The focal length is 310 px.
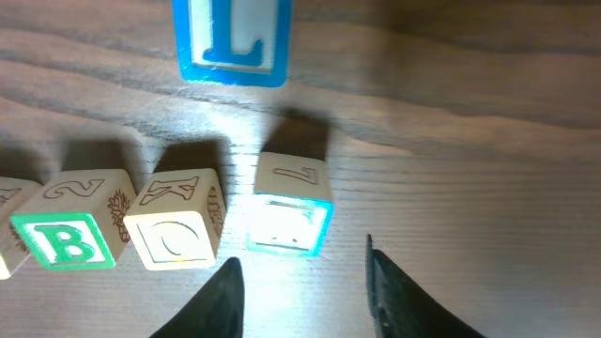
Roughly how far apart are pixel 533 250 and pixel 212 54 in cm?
19.7

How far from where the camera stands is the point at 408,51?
113mm

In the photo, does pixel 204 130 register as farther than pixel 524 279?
No

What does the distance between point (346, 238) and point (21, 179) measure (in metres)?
0.16

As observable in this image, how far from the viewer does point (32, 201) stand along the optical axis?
11.7 cm

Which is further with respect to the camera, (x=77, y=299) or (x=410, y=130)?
(x=77, y=299)

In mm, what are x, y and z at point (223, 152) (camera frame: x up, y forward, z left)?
(7, 133, 32)

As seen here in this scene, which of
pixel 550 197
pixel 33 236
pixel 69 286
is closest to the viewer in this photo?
pixel 33 236

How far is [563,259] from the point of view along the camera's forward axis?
0.18 metres

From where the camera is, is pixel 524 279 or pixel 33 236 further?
pixel 524 279

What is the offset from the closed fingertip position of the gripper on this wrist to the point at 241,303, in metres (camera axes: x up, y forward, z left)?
(-0.006, -0.003, 0.017)

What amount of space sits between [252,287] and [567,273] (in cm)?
19.1

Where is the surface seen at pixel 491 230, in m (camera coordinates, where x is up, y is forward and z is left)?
(-0.034, 0.163, -0.105)

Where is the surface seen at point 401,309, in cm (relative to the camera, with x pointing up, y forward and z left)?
(-3.1, 6.6, -2.3)

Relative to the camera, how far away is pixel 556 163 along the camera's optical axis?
142 millimetres

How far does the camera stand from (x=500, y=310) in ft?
0.66

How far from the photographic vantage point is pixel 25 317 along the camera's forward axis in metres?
0.19

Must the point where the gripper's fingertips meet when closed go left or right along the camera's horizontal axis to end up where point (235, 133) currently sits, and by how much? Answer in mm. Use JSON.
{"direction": "left", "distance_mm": 26}

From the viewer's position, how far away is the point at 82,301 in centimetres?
18.2

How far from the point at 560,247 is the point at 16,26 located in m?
0.27

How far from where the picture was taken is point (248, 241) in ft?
0.39

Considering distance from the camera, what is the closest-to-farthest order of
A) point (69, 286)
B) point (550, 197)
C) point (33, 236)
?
point (33, 236), point (550, 197), point (69, 286)

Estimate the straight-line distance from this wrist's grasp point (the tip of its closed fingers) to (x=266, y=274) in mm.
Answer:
86

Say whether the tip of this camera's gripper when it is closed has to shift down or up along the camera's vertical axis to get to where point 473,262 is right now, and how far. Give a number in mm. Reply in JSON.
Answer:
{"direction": "down", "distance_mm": 20}

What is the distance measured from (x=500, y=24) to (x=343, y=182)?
0.09 m

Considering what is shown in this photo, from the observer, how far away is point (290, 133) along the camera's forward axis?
13.0cm

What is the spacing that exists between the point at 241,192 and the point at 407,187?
0.08m
